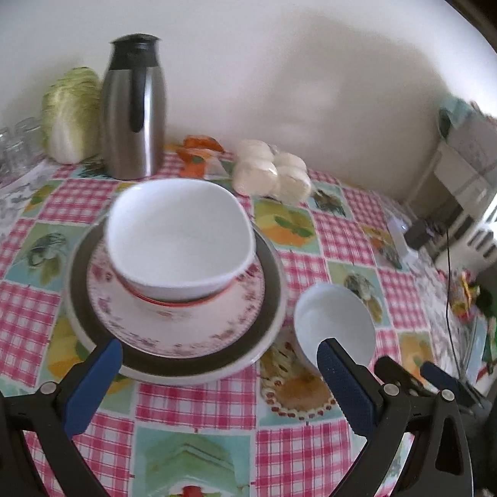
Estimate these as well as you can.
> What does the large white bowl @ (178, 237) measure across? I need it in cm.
10.9 cm
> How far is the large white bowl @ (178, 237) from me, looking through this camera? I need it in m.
0.235 m
